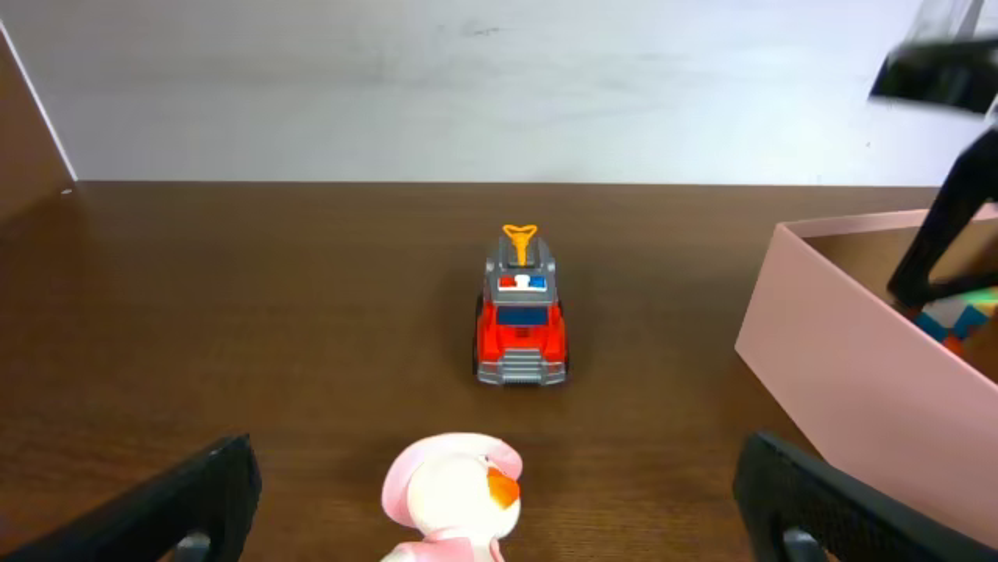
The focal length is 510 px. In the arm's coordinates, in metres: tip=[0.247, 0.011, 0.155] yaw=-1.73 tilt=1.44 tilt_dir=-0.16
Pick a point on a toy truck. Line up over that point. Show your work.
Toy truck: pixel (521, 342)
Spot straight below the gripper: below the picture
Gap right in the picture ≈ 0.014 m
Gap up in the picture ≈ 0.189 m
Picture right, in the arm's axes = (cos(yaw), sin(yaw)) = (cos(-1.73), sin(-1.73)) = (-0.159, -0.987)
Picture up, in the arm's axes = (-sin(yaw), cos(yaw)) = (0.987, -0.159)
Move = gap right * picture right + gap up * picture up = 0.014 * (-0.159, -0.987) + 0.189 * (0.987, -0.159) = (0.184, -0.044) m
Target = tip + move = (0.247, 0.011) + (0.184, -0.044) = (0.431, -0.033) m
Length of the move = sqrt(0.184^2 + (-0.044)^2) = 0.189 m
Lined up to begin with (within 0.02 m)? 0.189 >= 0.02, so no
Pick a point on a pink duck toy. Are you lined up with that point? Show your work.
Pink duck toy: pixel (452, 489)
Spot straight below the gripper: below the picture
Gap right in the picture ≈ -0.021 m
Gap up in the picture ≈ 0.079 m
Picture right, in the arm's axes = (cos(yaw), sin(yaw)) = (cos(-1.73), sin(-1.73)) = (-0.159, -0.987)
Picture up, in the arm's axes = (-sin(yaw), cos(yaw)) = (0.987, -0.159)
Move = gap right * picture right + gap up * picture up = -0.021 * (-0.159, -0.987) + 0.079 * (0.987, -0.159) = (0.081, 0.008) m
Target = tip + move = (0.247, 0.011) + (0.081, 0.008) = (0.328, 0.019) m
Length of the move = sqrt(0.081^2 + 0.008^2) = 0.081 m
Lined up (within 0.02 m)? 0.081 >= 0.02, so no
